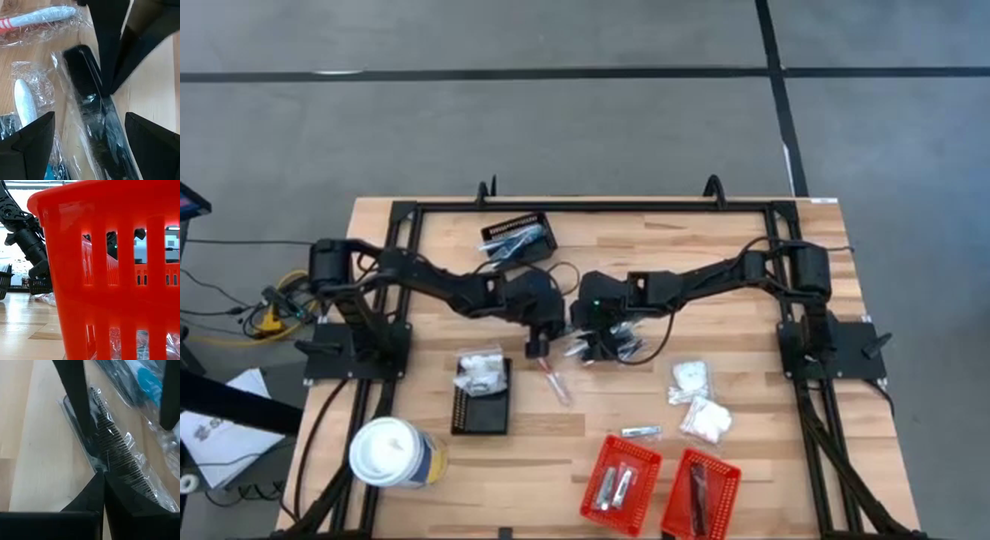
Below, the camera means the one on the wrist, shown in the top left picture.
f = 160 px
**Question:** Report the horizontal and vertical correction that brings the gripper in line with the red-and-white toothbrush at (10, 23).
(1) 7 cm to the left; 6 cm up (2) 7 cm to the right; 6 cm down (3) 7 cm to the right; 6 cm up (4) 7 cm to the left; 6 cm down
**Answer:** 1

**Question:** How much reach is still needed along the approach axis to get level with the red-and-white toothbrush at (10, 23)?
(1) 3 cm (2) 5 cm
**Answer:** 2

